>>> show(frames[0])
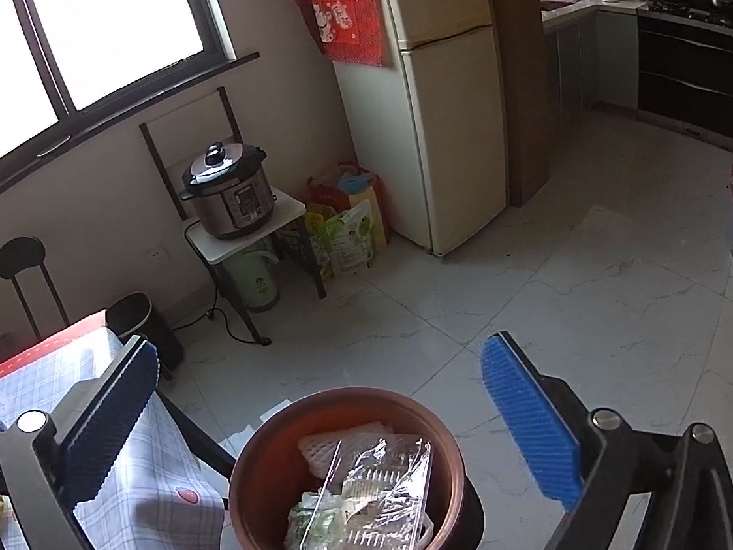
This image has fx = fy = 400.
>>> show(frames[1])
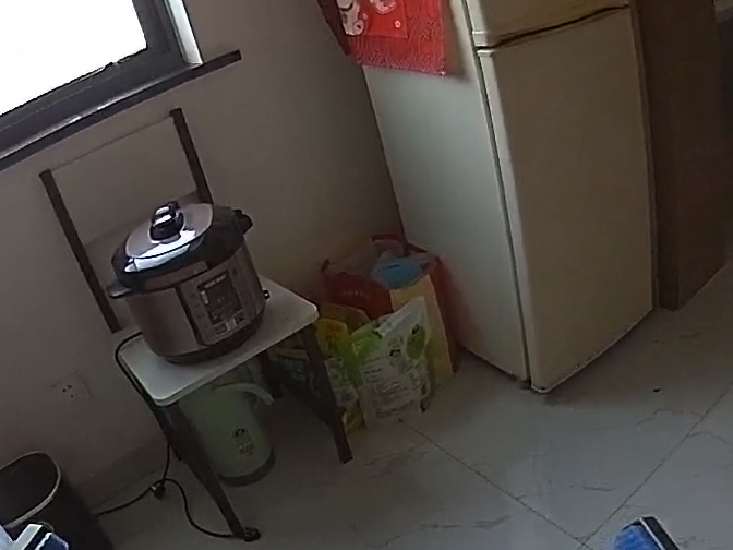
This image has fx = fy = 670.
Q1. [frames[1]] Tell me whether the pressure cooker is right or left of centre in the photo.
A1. left

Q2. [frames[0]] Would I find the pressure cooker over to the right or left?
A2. left

